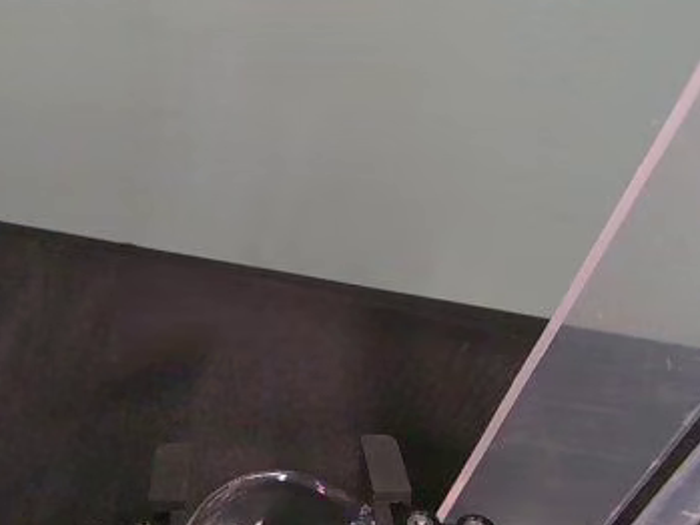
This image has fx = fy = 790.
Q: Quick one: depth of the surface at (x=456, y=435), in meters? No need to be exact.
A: I'd say 0.28 meters.
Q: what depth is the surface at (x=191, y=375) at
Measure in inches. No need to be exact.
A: It's about 10 inches away.
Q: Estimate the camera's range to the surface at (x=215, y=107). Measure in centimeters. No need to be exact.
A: It's roughly 57 centimeters from the lens.
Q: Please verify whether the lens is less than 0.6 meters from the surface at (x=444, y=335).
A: Yes.
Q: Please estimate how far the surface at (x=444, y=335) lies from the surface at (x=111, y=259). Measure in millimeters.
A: Best guess: 128 millimeters.
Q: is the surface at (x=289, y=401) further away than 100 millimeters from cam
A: Yes.
